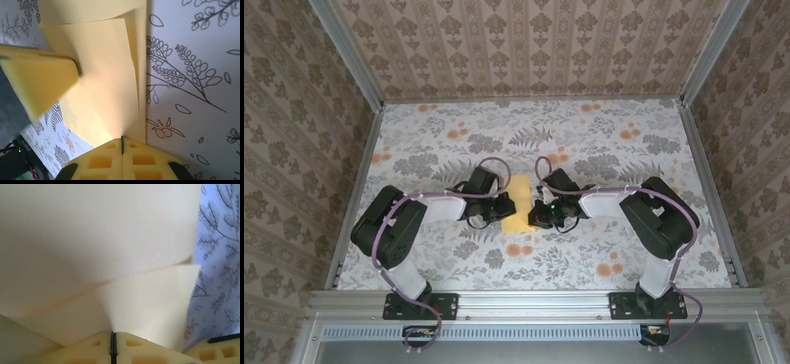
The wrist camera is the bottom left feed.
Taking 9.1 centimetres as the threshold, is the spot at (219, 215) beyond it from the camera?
yes

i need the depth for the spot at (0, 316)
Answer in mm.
around 64 millimetres

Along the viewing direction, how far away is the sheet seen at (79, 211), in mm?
around 72 millimetres

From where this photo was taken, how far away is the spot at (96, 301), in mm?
around 86 millimetres

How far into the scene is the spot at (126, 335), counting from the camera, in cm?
around 8.5 centimetres

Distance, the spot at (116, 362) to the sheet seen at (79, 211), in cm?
around 4.9 centimetres

